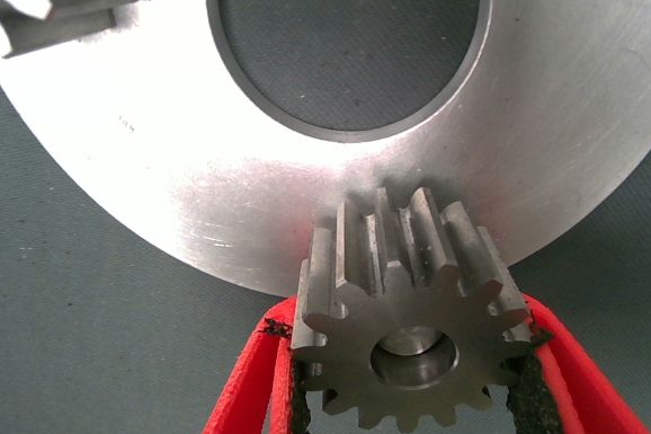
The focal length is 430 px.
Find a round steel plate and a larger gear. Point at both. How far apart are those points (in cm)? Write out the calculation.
Round steel plate: pixel (583, 61), depth ~ 8.5 cm
Larger gear: pixel (411, 313), depth ~ 7.1 cm
Gap across the image ~ 5.8 cm
Depth gap = 8.5 - 7.1 = 1.4 cm
Straight-line distance = sqrt(gap across the image**2 + depth gap**2) = sqrt(5.8**2 + 1.4**2) = 6.0 cm
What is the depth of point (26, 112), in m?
0.088
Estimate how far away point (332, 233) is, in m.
0.091
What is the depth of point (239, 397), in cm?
6.7
